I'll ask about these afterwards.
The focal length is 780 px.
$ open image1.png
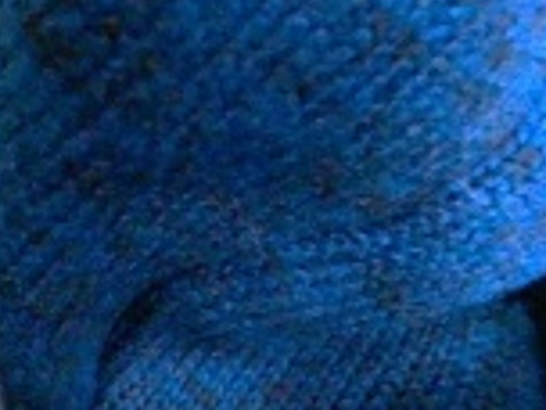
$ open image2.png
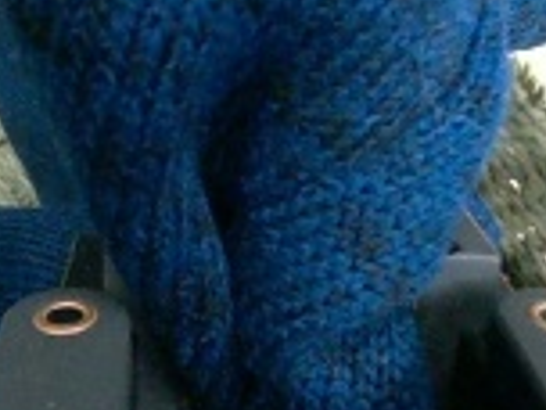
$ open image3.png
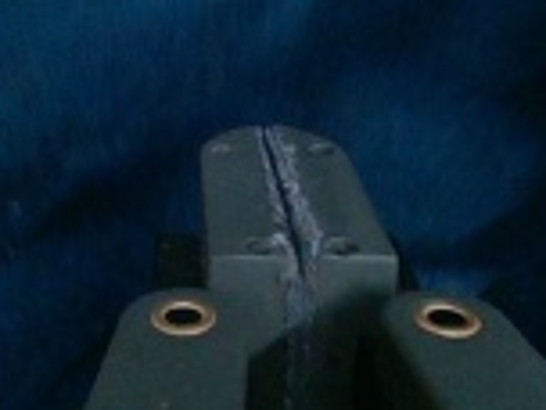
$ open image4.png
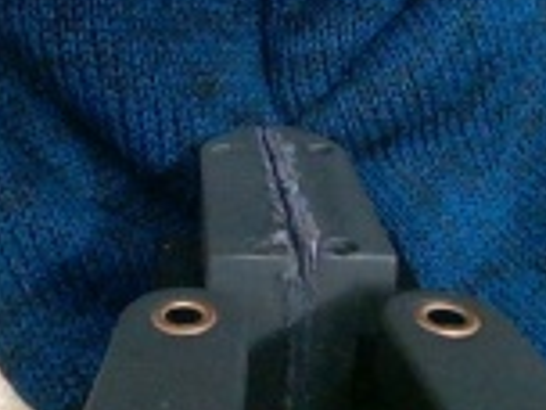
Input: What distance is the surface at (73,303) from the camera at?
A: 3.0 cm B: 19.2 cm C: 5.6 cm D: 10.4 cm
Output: D
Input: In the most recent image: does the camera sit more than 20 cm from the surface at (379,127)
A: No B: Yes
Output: A
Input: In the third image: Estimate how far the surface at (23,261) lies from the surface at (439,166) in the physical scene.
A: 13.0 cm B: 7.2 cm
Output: B
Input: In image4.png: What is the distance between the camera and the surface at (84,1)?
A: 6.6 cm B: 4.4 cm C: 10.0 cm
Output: C
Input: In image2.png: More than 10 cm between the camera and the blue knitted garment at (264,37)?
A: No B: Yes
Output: A
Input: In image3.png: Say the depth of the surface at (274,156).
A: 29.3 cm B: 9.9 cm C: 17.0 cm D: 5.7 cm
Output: B
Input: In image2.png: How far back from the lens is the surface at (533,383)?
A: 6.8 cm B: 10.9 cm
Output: A
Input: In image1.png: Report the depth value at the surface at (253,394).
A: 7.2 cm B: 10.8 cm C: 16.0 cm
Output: A
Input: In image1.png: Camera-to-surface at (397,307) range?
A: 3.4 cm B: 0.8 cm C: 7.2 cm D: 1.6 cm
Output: C
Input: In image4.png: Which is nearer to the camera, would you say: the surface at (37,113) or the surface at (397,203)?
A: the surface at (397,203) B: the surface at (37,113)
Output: B
